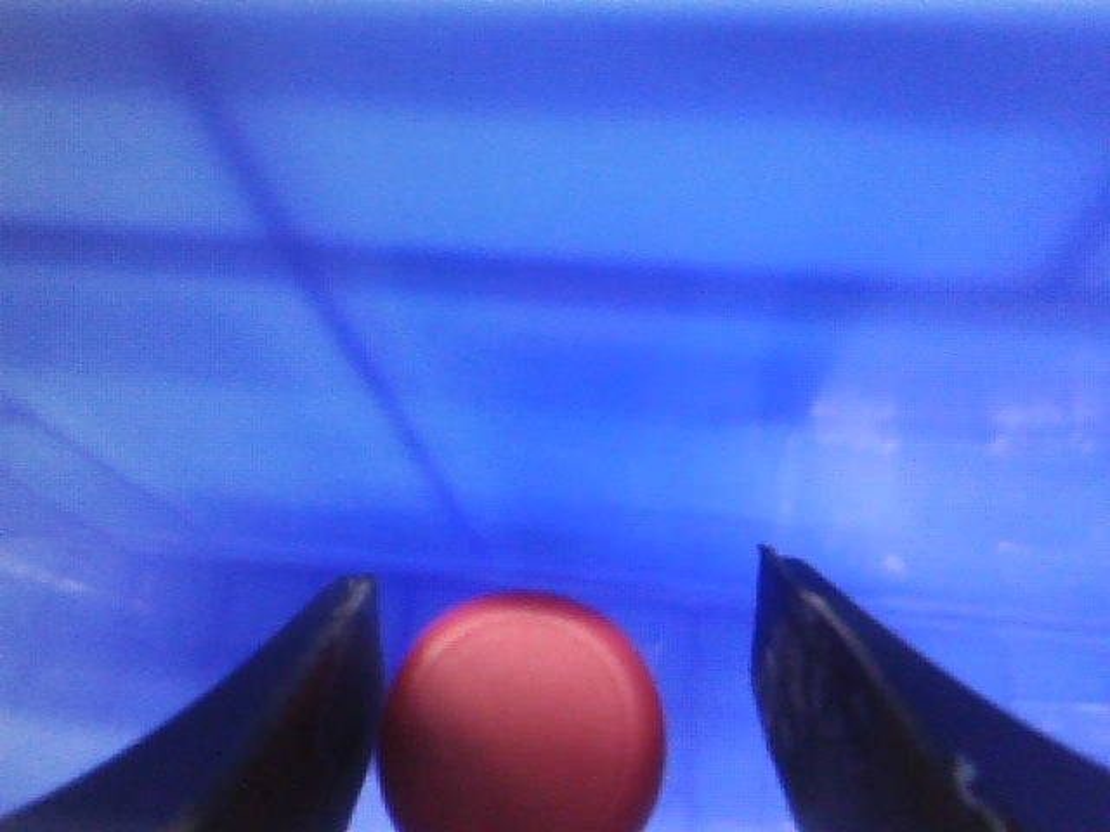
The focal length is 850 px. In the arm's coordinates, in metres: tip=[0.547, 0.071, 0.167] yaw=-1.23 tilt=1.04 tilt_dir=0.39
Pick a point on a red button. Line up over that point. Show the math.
Red button: at (522, 715)
Going straight down, the gripper lands at: (570, 641)
Gap right in the image ≈ -0.007 m
Gap up in the image ≈ -0.009 m
Image right, in the arm's axes = (cos(yaw), sin(yaw)) = (cos(-1.23), sin(-1.23)) = (0.334, -0.942)
Image up, in the arm's axes = (-sin(yaw), cos(yaw)) = (0.942, 0.334)
Move = gap right * image right + gap up * image up = -0.007 * (0.334, -0.942) + (-0.009) * (0.942, 0.334) = (-0.011, 0.004) m
New position = tip + move = (0.547, 0.071) + (-0.011, 0.004) = (0.536, 0.075) m
Length of the move = sqrt((-0.011)^2 + 0.004^2) = 0.012 m
Already lined up (within 0.02 m)? 0.012 < 0.02, so yes
